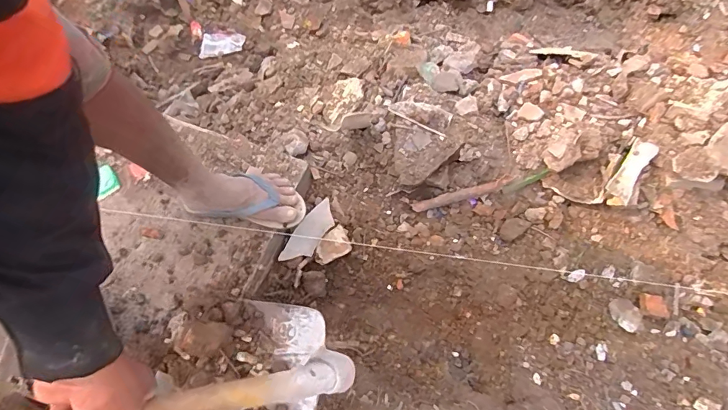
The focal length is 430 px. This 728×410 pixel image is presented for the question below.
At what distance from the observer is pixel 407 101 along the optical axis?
39.47 inches

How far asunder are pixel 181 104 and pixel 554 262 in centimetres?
120.3

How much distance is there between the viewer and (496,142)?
0.968 meters

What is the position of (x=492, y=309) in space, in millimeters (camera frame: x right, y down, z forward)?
(299, 244, 1009)

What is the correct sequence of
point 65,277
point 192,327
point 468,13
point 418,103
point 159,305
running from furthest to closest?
point 468,13, point 418,103, point 159,305, point 192,327, point 65,277

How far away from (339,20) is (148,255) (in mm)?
1115

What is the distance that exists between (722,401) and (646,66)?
732 mm

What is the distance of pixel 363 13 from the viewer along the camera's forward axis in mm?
1617

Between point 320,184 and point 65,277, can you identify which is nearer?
point 65,277

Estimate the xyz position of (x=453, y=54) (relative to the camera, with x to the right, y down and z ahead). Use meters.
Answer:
(0.238, -0.402, 1.156)

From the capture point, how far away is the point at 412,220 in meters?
1.039

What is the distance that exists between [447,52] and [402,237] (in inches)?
21.20

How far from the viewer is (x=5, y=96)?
0.266 meters

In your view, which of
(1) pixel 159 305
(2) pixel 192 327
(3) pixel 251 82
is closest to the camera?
(2) pixel 192 327

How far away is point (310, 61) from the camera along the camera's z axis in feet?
4.330

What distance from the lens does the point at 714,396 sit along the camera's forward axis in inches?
33.08

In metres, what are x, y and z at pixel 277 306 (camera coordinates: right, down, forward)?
(-0.139, 0.163, 0.697)

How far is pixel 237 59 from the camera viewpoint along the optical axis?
165.5 cm

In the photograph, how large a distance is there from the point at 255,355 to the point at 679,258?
0.941 meters

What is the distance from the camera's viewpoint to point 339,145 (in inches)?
41.66

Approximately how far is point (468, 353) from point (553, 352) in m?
0.184

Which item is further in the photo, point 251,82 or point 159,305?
point 251,82
